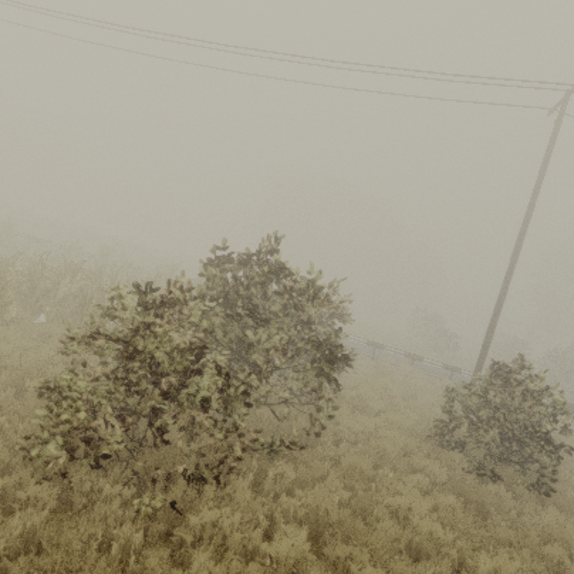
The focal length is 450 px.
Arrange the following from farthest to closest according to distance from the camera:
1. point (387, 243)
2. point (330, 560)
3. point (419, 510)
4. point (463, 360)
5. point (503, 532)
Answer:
point (387, 243), point (463, 360), point (503, 532), point (419, 510), point (330, 560)

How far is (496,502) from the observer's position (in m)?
9.14

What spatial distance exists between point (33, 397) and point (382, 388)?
12502 mm

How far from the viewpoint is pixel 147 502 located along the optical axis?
210 inches

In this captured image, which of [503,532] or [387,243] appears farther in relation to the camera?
[387,243]

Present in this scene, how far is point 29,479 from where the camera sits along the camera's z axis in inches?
204

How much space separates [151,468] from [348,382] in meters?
9.83

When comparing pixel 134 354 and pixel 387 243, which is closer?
pixel 134 354

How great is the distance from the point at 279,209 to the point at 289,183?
370cm

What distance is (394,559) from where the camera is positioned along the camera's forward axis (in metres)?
6.11

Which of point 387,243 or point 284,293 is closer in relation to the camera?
point 284,293

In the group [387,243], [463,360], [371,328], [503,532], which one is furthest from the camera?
[387,243]

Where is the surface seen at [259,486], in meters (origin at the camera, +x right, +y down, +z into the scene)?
(-0.45, 3.22, 7.48)

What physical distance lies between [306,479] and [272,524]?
1.24 meters

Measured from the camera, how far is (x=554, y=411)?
994 cm

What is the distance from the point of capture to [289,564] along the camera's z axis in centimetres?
534

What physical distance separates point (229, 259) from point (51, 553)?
4.97m

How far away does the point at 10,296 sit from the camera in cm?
985

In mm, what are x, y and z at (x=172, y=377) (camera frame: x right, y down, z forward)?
(-1377, 1079, 5493)
